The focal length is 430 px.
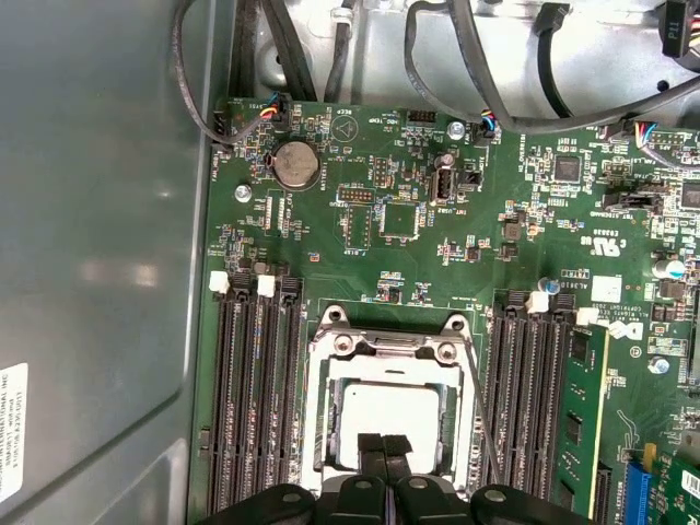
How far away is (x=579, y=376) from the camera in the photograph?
17.9 cm

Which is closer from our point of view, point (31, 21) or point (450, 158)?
point (31, 21)

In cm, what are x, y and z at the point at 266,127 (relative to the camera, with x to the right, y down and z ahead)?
(-3.8, -6.5, 19.8)

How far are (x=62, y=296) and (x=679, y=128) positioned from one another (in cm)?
24.8

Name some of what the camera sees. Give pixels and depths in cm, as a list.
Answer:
- cover [386, 347]: 19.2 cm
- cpu [393, 412]: 19.0 cm

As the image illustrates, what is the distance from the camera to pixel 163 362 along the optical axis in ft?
0.563

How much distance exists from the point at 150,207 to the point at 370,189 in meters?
0.092

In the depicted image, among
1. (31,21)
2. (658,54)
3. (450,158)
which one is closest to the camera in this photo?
(31,21)

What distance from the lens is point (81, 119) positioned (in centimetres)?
11.2

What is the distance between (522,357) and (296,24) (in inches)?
7.61

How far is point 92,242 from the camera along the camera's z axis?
121 mm

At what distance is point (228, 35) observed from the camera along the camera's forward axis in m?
0.209

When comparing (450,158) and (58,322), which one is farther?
(450,158)

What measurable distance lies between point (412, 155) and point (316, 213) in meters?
0.051

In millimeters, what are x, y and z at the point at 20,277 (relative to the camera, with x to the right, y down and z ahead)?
(-74, 2, 95)

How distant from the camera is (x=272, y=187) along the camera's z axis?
7.80 inches

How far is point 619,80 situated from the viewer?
8.15 inches

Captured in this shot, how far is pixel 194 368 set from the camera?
0.659 feet
